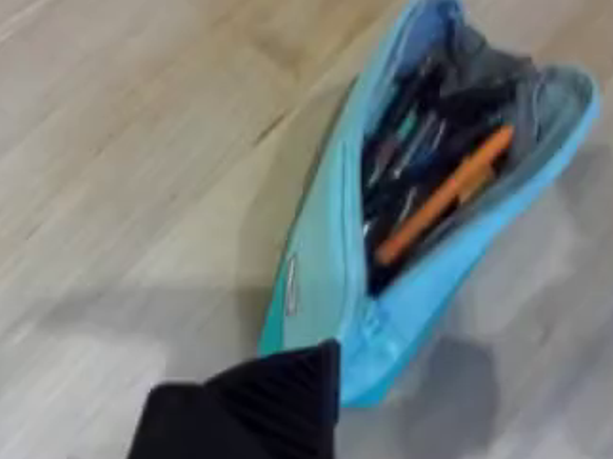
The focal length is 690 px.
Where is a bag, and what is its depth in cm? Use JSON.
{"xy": [324, 305], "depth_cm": 33.3}
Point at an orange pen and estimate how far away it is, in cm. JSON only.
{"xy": [459, 185], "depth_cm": 38.6}
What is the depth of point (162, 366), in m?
0.38
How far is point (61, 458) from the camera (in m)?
0.37
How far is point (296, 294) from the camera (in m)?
0.36
